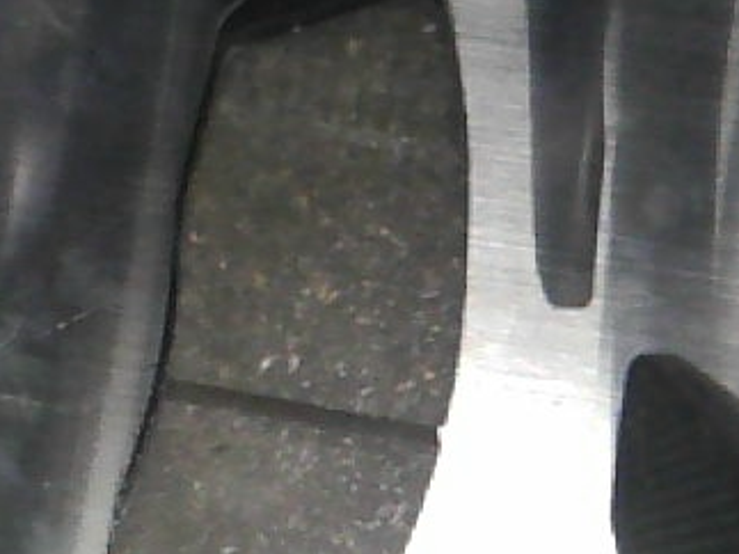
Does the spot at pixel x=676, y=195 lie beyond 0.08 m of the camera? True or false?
True.
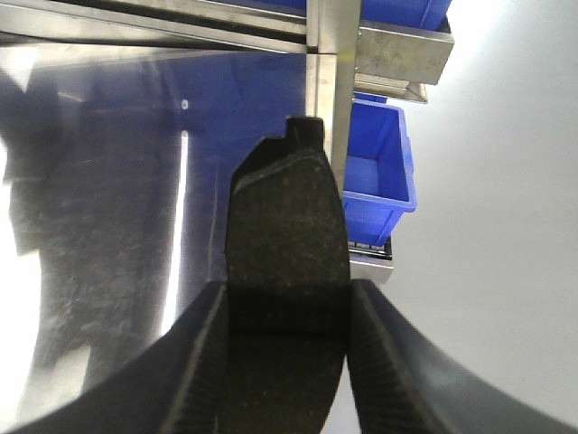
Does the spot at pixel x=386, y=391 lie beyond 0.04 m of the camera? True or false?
True.
